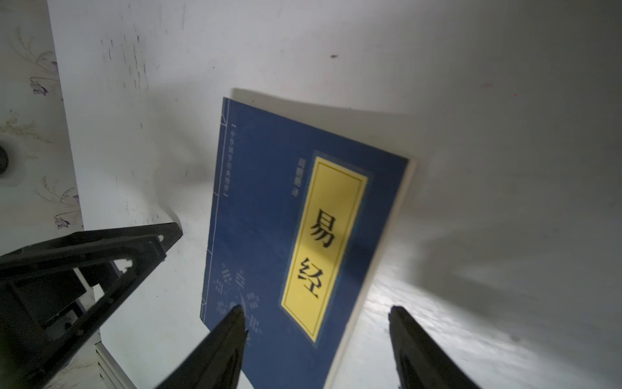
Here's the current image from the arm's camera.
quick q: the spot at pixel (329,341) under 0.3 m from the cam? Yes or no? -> Yes.
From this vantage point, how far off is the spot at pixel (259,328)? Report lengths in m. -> I'd say 0.170 m.
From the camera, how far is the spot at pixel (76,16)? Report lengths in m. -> The spot at pixel (76,16) sits about 0.288 m away.
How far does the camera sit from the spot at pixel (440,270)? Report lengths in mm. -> The spot at pixel (440,270) sits about 103 mm away.
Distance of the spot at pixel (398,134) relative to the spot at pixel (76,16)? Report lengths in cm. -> It comes to 44.2 cm.
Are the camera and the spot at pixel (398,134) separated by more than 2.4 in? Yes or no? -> Yes.
